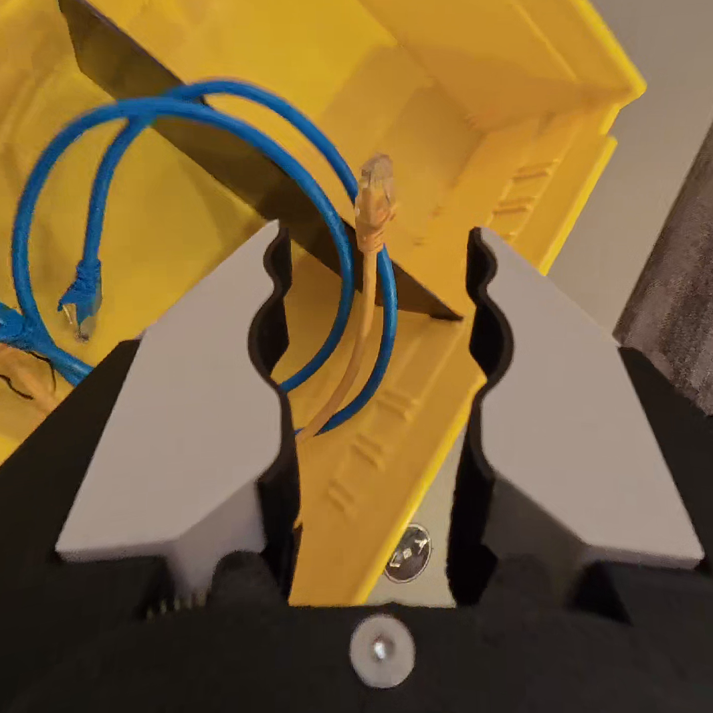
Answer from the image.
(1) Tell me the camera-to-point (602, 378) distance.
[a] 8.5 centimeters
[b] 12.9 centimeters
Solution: [a] 8.5 centimeters
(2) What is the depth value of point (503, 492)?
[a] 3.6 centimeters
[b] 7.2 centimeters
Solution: [b] 7.2 centimeters
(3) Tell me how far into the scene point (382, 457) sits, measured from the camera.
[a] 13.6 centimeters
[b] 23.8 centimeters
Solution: [b] 23.8 centimeters
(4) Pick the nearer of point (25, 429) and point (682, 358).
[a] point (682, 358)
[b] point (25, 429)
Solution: [b] point (25, 429)
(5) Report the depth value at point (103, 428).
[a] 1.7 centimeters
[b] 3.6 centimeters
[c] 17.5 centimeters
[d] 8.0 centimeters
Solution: [d] 8.0 centimeters
